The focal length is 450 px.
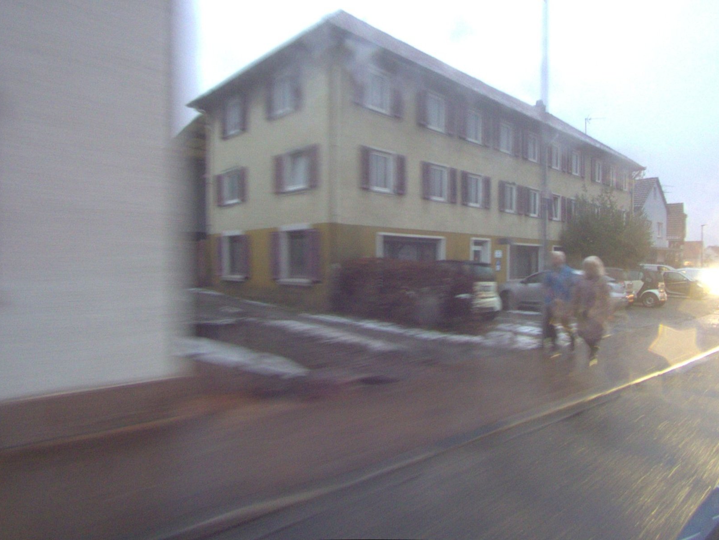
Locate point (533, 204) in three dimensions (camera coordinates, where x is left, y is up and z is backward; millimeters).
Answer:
(-7971, 2905, -20220)

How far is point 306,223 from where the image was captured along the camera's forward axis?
1314cm

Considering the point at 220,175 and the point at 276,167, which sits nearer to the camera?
the point at 276,167

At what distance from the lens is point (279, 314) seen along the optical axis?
11692 millimetres

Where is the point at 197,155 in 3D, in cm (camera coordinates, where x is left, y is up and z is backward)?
(157, 106, -435)

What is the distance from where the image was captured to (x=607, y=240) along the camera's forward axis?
67.1 ft

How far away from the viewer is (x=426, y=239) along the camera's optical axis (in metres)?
15.4

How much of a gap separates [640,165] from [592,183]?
7179 mm

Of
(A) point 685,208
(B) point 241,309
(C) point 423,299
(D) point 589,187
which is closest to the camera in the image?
(C) point 423,299

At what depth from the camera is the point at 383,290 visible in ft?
36.3

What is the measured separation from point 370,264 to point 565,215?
1471cm

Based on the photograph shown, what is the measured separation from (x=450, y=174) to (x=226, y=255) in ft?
29.1

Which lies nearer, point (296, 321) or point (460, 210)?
point (296, 321)

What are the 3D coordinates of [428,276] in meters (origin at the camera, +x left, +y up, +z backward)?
(-1.54, -0.15, -9.89)

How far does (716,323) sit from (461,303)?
27.4ft

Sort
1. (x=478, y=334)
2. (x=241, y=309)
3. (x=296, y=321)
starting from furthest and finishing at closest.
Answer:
1. (x=241, y=309)
2. (x=296, y=321)
3. (x=478, y=334)

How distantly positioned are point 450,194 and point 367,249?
4.45 m

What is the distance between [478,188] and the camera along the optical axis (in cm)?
1737

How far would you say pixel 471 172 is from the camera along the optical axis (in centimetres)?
1689

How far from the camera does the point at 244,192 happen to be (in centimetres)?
1573

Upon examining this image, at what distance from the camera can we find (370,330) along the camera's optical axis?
377 inches

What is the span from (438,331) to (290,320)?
3629mm
